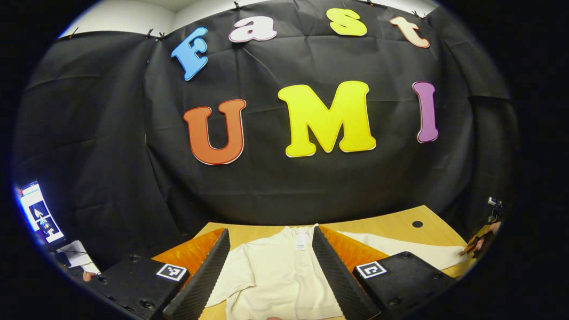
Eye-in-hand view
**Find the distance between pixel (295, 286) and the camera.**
351 millimeters.

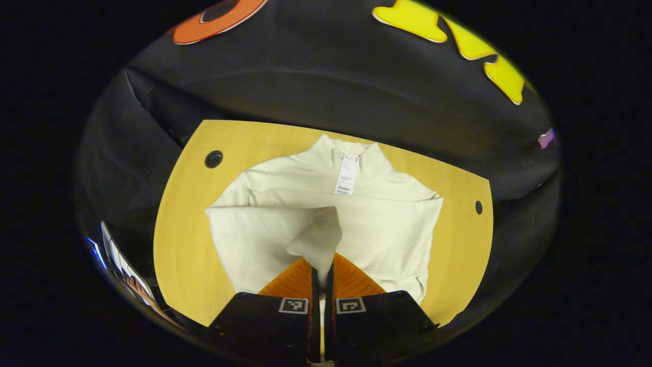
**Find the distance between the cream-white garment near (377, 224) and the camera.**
318 millimeters.

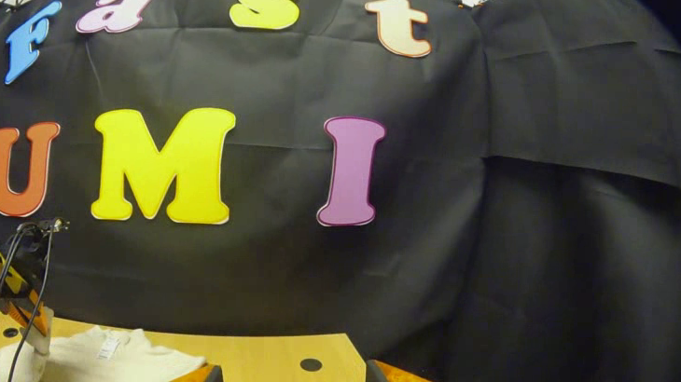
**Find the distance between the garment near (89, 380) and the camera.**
317 millimeters.

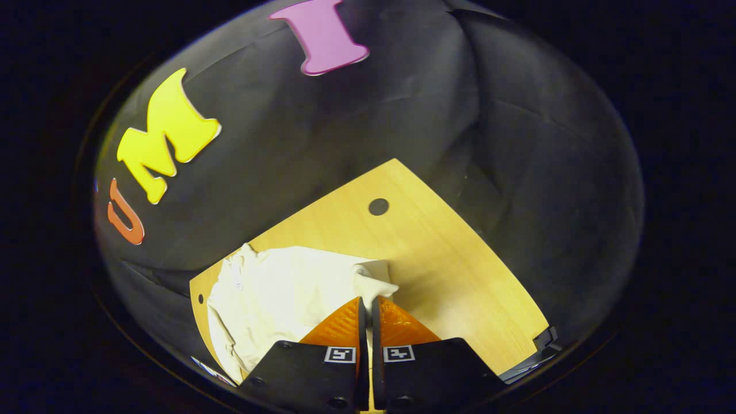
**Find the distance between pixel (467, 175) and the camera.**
784 millimeters.

